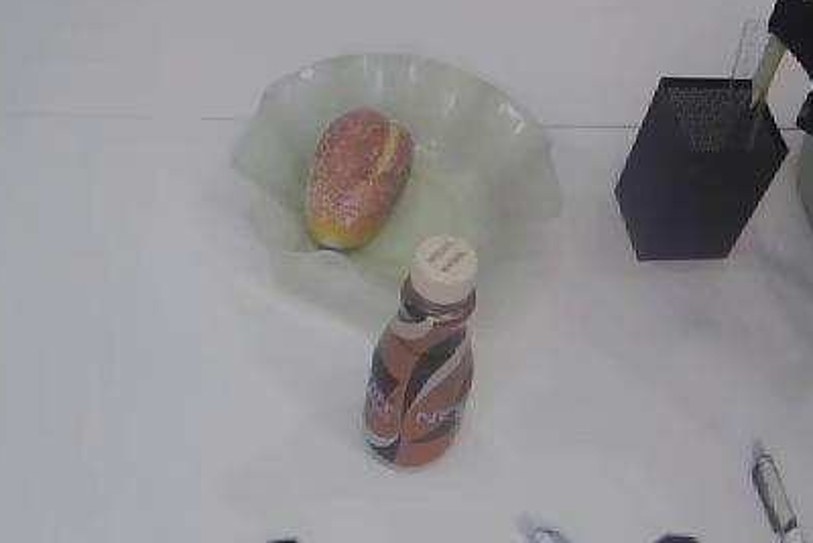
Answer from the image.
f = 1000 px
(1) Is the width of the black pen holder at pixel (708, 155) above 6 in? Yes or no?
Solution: no
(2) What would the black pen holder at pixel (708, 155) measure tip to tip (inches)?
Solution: 5.2
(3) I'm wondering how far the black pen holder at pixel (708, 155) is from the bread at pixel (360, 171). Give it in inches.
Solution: 8.8
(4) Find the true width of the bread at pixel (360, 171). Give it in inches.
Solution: 2.4
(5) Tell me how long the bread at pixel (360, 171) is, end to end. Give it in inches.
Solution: 3.9
